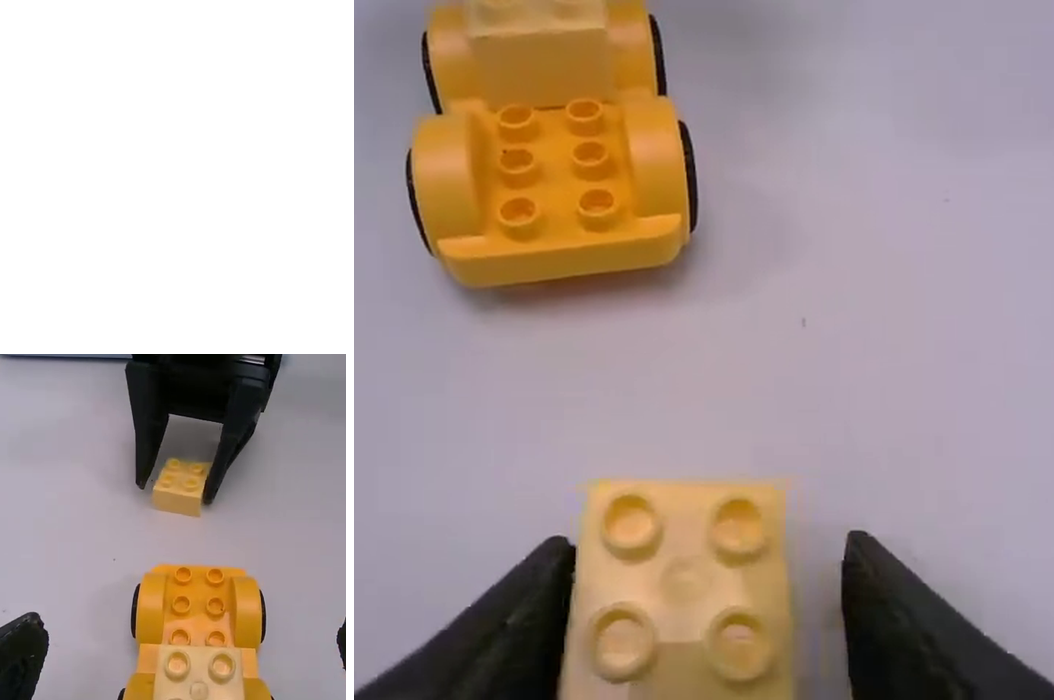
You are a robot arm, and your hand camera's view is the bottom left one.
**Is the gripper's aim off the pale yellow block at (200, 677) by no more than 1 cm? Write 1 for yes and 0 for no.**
0

